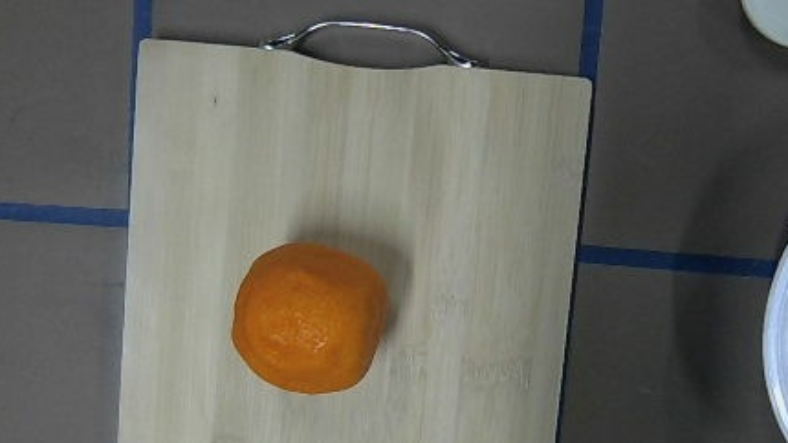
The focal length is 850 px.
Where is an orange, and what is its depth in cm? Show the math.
Pixel: (314, 302)
Edge pixels: (237, 294), (378, 341)
Size in the image = √((378 - 237)² + (341 - 294)²) = 149 px
Actual size ≈ 7.1 cm
Depth = focal length · actual size / size in the image = 850 · 7.1 / 149 = 40.5 cm
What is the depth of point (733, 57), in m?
0.449
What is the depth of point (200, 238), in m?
0.462
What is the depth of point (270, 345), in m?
0.399
